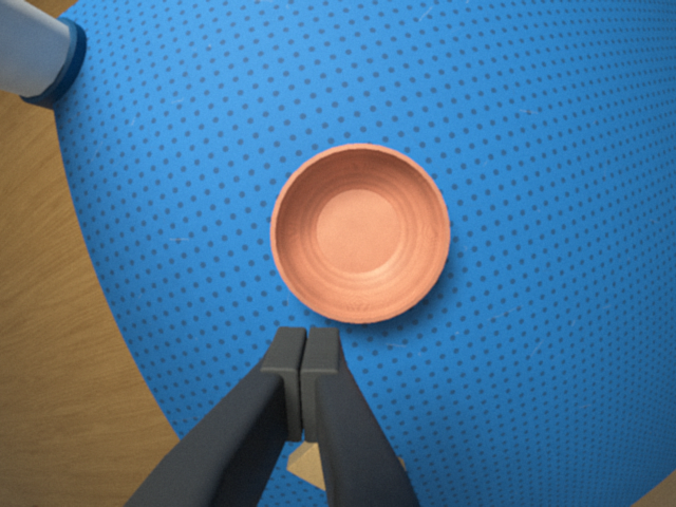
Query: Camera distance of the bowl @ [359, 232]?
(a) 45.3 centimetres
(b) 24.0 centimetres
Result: b
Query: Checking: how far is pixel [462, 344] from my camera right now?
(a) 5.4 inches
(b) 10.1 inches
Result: b
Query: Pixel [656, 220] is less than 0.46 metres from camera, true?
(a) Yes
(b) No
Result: a
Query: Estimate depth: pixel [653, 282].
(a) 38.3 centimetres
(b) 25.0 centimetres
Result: b
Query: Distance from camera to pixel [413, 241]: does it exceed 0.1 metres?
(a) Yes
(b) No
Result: a
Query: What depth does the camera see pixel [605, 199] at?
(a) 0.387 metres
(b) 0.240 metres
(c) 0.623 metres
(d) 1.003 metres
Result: b
